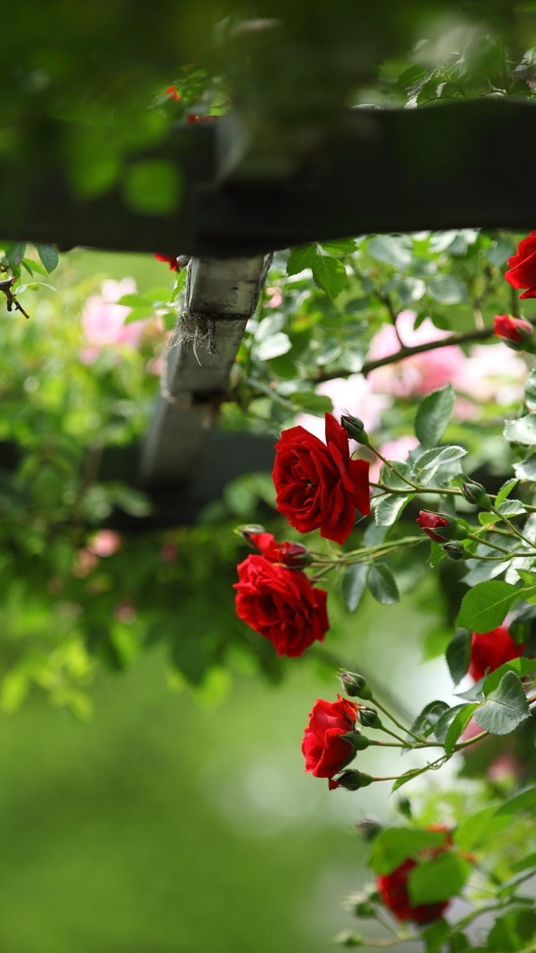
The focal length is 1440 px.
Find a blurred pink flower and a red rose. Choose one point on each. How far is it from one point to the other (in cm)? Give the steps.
Blurred pink flower: at (416, 365), depth ≈ 141.0 cm
Red rose: at (319, 481), depth ≈ 73.8 cm
Offset in the image plane ≈ 16.3 cm
Depth offset = 141.0 − 73.8 = 67.2 cm
Distance = √(offset in the image plane² + depth offset²) = √(16.3² + 67.2²) = 69.1 cm
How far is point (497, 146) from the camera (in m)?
0.597
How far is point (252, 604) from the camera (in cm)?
80.7
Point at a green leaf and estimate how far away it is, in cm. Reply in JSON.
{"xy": [401, 846], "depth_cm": 88.7}
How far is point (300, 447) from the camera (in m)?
0.749
